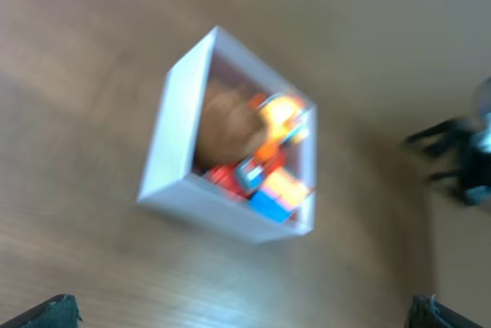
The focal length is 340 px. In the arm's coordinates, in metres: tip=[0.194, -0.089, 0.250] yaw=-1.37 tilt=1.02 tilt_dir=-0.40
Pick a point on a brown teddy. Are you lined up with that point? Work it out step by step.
Brown teddy: at (233, 130)
Going straight down, the gripper lands at: (24, 304)
Gap right in the image ~ 0.152 m
Gap up in the image ~ 0.184 m
Image right, in the arm's axes = (cos(yaw), sin(yaw)) = (cos(-1.37), sin(-1.37)) = (0.199, -0.980)
Image up, in the arm's axes = (-sin(yaw), cos(yaw)) = (0.980, 0.199)
Move = gap right * image right + gap up * image up = 0.152 * (0.199, -0.980) + 0.184 * (0.980, 0.199) = (0.211, -0.112) m
New position = tip + move = (0.194, -0.089) + (0.211, -0.112) = (0.405, -0.201) m
Distance to move = sqrt(0.211**2 + (-0.112)**2) = 0.239 m
Lined up (within 0.02 m)? 0.239 >= 0.02, so no
